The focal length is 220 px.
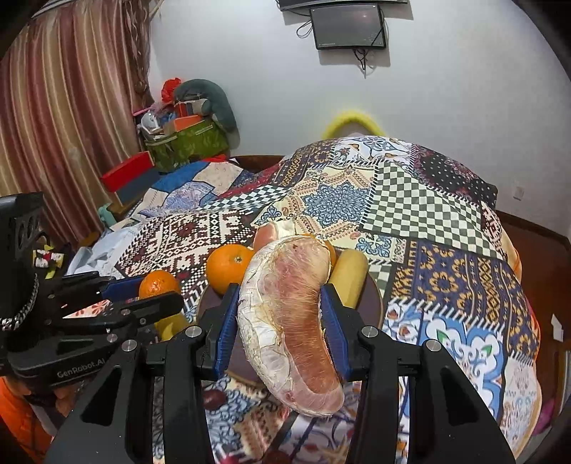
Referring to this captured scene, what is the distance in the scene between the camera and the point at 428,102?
84.8 centimetres

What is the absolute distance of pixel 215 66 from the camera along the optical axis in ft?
4.056

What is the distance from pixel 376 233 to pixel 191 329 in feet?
0.971

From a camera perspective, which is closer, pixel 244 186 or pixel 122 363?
pixel 122 363

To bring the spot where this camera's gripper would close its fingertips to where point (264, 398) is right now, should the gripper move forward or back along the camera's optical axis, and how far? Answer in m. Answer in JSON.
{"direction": "forward", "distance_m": 0.026}

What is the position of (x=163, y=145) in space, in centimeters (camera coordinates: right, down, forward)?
(-84.5, -66.7, 136.0)

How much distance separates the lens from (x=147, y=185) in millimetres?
969

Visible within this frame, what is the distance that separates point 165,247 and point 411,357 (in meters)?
0.359

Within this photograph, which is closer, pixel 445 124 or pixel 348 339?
pixel 348 339

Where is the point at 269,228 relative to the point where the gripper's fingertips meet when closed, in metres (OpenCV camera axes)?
(-0.011, -0.044, 0.091)

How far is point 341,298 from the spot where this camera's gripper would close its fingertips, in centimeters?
8.4

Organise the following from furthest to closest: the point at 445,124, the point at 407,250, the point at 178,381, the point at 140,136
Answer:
the point at 140,136
the point at 445,124
the point at 407,250
the point at 178,381

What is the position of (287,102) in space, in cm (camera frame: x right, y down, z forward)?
(5.4, -87.6, 125.2)

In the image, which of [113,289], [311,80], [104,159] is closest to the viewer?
[113,289]

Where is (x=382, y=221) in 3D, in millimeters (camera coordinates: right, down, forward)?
(165, -24, 326)

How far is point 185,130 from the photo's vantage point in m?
1.285

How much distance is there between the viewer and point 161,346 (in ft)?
0.229

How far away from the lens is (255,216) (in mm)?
381

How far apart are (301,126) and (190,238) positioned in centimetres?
127.2

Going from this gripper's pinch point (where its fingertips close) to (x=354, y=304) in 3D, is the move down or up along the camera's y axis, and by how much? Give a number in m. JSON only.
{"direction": "down", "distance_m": 0.027}

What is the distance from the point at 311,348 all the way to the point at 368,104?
4.421 feet

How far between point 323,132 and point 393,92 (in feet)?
1.746

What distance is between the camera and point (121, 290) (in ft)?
0.480

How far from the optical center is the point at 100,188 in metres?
1.291

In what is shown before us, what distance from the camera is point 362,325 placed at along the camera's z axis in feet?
0.268

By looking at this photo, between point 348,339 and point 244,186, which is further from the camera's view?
point 244,186

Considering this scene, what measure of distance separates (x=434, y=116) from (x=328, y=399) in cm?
139.0
